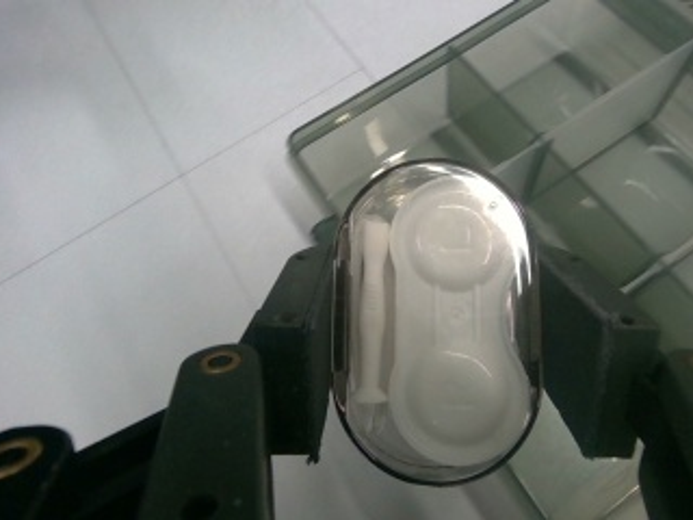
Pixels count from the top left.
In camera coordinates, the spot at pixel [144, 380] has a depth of 17.7 centimeters.
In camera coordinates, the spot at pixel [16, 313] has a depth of 19.9 centimeters.
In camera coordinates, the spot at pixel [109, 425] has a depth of 17.4 centimeters.
